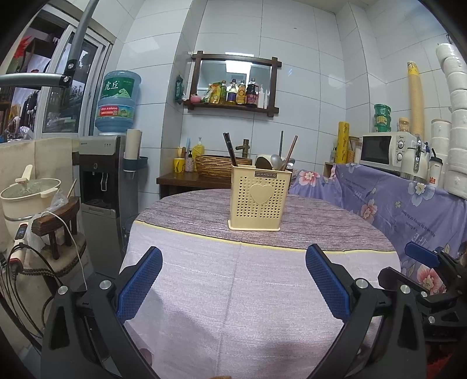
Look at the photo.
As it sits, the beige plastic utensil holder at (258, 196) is 14.3 cm tall.
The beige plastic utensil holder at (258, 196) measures 13.5 cm across.
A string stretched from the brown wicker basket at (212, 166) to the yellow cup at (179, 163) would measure 36.0 cm.
